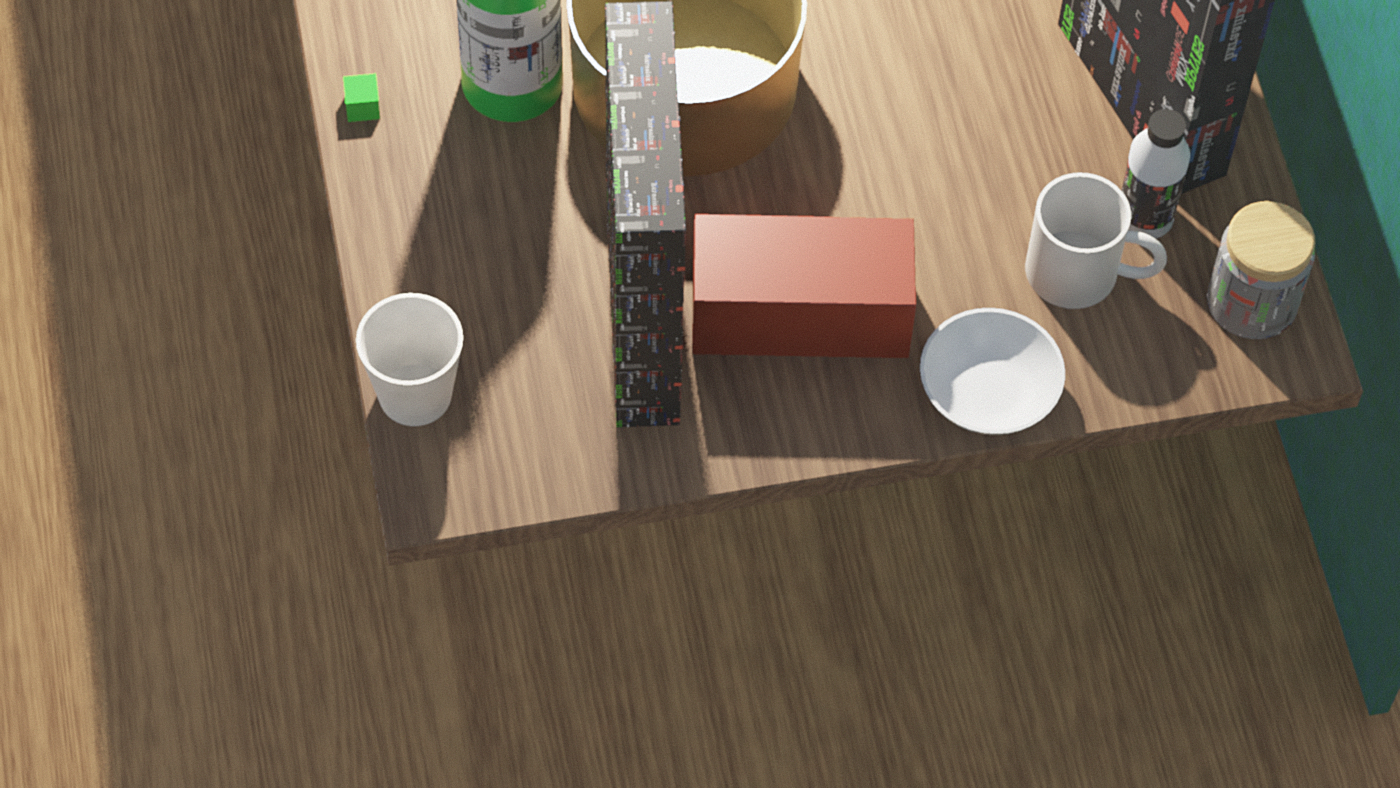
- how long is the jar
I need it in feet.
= 0.4
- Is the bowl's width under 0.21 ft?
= nope
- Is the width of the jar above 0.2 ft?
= yep
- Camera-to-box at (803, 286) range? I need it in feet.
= 9.1
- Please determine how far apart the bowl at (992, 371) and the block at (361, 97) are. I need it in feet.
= 1.9
